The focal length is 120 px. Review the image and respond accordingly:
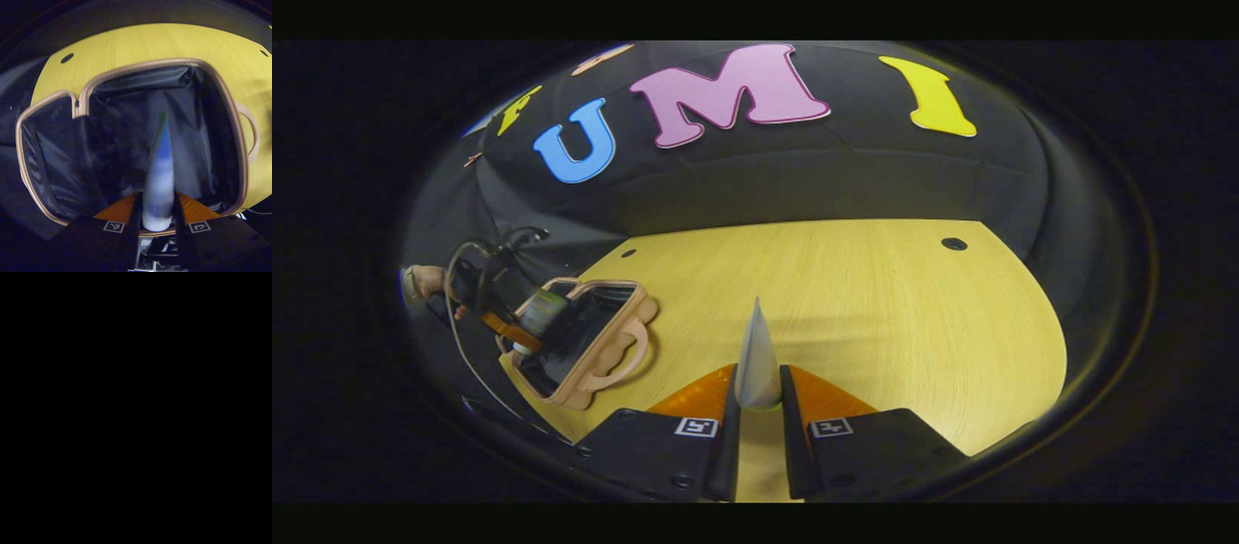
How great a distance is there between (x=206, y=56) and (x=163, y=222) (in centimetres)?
42.1

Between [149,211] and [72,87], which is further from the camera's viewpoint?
[72,87]

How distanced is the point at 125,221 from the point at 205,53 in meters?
0.430

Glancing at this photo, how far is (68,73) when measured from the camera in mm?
384

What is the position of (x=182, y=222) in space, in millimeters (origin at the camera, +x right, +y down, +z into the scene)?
(29, 71, 62)

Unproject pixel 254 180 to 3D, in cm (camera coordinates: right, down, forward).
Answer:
(30.1, 13.5, 18.4)

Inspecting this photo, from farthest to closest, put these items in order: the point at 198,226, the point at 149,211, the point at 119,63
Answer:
the point at 119,63 > the point at 149,211 > the point at 198,226

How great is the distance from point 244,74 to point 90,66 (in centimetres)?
51.0

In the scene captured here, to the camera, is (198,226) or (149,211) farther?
(149,211)

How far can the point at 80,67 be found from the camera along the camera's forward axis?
0.373 meters

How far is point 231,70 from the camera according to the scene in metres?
0.209

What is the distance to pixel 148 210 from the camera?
3.74 inches

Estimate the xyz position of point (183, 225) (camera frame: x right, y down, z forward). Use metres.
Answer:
(0.029, 0.071, 0.058)

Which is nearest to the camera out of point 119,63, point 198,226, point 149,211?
point 198,226

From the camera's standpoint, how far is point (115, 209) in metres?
0.089

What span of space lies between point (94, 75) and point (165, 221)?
1.512 feet

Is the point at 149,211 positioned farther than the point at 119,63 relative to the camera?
No

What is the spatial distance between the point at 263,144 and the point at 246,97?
0.151 meters

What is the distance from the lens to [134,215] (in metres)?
0.080

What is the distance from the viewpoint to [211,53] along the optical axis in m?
0.225

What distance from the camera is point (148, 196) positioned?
3.91 inches

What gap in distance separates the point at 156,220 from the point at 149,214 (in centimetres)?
1.0

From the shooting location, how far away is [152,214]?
92 millimetres
